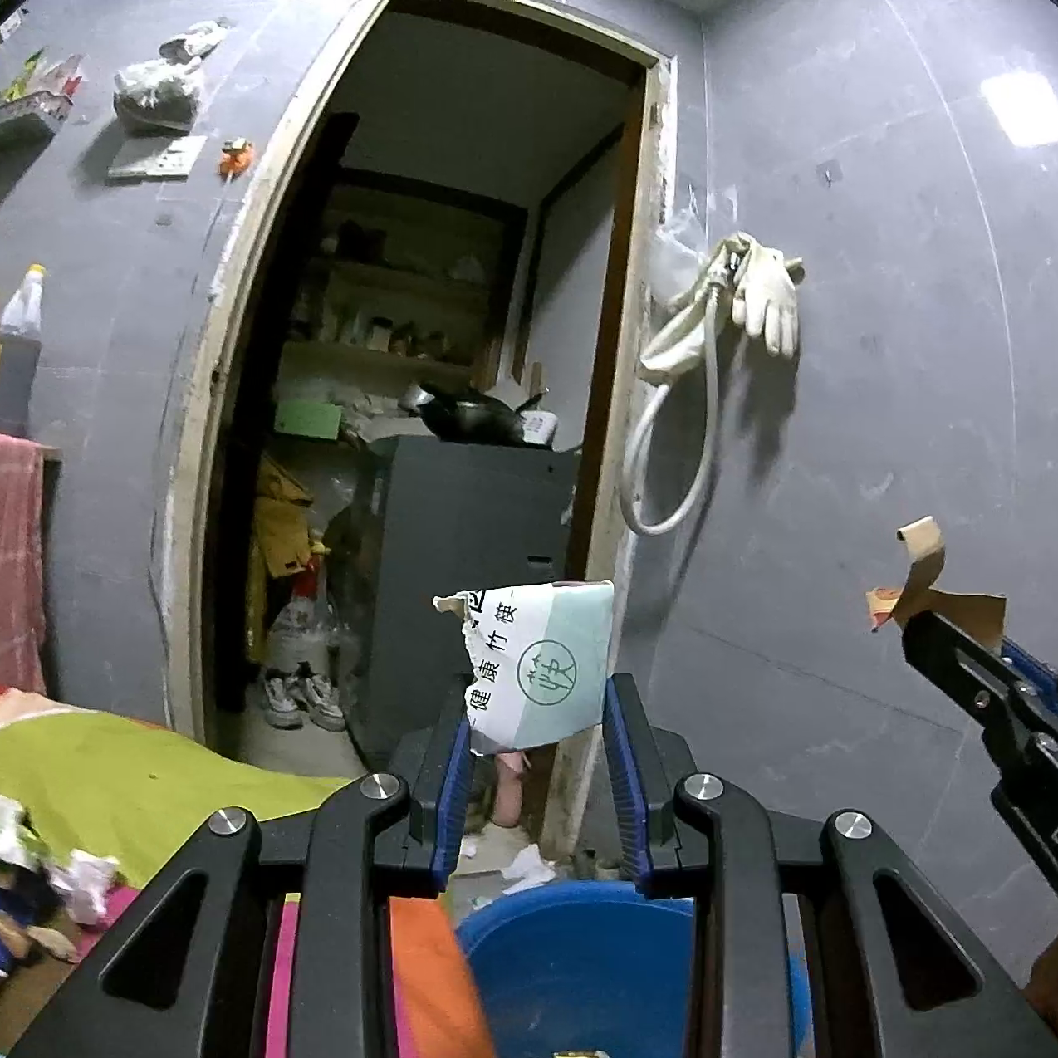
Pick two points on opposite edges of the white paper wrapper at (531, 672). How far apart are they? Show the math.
True size ~ 3.5 cm
Edges: (522, 587), (540, 745)
Size in the image = sqrt((540 - 522)**2 + (745 - 587)**2) = 159 px
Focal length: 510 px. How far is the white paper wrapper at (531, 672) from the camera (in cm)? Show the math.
Depth = focal length * true size / size in the image = 510 * 3.5 / 159 = 11.2 cm
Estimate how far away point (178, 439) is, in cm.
58.6
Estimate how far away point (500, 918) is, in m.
0.339
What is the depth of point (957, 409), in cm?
43.1
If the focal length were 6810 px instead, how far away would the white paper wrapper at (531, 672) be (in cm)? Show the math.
Depth = focal length * true size / size in the image = 6810 * 3.5 / 159 = 149.9 cm
